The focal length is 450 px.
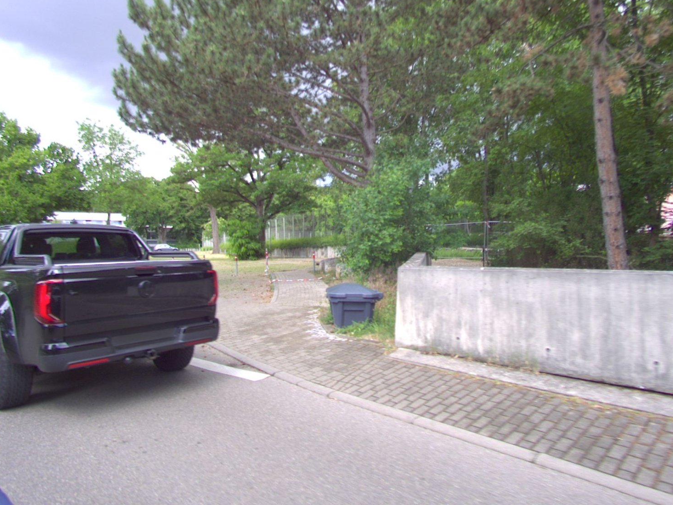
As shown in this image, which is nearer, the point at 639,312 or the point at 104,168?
the point at 639,312

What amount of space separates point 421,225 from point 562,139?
25.0 feet

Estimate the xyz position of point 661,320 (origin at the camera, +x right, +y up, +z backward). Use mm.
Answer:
(2801, -567, -3965)

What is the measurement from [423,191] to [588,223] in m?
6.10

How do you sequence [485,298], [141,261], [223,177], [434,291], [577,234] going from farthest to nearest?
[223,177], [577,234], [434,291], [485,298], [141,261]

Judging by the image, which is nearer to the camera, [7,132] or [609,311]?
[609,311]

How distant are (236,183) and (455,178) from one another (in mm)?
22967

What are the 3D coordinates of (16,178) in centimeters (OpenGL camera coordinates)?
(-2582, 576, -3628)

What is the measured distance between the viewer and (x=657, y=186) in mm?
13132

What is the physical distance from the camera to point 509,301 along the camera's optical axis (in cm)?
485

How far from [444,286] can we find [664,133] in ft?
37.0

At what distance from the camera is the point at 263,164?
108 feet

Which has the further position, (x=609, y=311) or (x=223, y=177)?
(x=223, y=177)

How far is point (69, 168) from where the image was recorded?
126 feet

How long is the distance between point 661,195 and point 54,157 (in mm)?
41035

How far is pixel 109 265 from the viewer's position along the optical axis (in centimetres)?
341

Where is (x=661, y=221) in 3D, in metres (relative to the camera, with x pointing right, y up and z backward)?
(9.23, 0.85, -13.01)

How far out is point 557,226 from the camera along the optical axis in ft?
45.1

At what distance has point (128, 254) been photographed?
427cm

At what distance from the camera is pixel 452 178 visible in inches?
546

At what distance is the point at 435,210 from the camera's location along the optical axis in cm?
1255

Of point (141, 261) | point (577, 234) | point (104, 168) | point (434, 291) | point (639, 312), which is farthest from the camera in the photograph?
point (104, 168)

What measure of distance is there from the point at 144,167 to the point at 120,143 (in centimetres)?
272
